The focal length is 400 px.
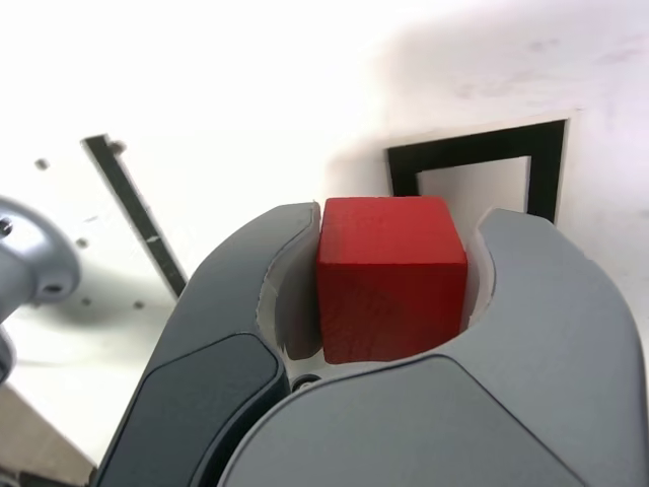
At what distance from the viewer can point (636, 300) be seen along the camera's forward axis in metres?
0.266

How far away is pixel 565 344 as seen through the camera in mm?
64

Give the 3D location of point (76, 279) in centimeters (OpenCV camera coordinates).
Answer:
(-20.1, 2.9, 32.2)

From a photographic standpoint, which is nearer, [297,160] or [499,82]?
[499,82]

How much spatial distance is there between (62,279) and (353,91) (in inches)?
10.64

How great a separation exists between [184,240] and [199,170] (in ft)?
0.203

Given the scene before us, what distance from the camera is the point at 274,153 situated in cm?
24.0

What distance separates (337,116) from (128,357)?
1.041 feet

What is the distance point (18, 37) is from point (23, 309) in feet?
0.836

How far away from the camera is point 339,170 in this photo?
24.1cm

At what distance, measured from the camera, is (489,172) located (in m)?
0.229

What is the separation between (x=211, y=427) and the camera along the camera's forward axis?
62 millimetres

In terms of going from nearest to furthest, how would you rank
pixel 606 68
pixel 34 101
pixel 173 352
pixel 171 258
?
1. pixel 173 352
2. pixel 606 68
3. pixel 34 101
4. pixel 171 258

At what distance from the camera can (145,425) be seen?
63 mm

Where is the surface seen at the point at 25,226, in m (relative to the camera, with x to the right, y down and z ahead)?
(-0.218, -0.013, 0.289)

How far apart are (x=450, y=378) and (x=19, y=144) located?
31.2cm

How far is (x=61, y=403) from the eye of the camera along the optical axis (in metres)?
0.463

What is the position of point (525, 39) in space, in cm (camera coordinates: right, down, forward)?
(9.8, -9.8, 18.7)

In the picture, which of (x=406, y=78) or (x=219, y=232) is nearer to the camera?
(x=406, y=78)

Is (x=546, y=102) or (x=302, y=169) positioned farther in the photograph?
(x=302, y=169)

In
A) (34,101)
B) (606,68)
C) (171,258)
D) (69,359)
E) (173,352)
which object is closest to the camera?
(173,352)

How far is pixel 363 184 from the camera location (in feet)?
0.800

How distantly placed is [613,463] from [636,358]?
0.068ft
